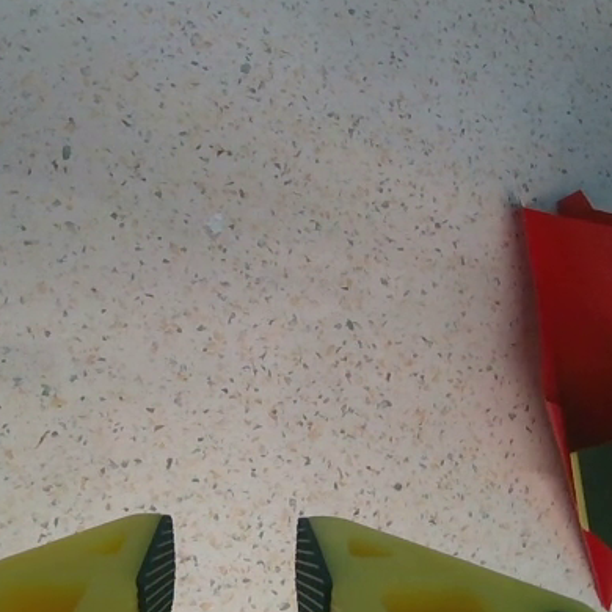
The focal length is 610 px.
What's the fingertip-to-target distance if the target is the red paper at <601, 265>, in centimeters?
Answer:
roughly 28.8 cm
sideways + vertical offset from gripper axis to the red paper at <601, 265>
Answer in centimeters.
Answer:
right 18.2 cm, then down 4.1 cm
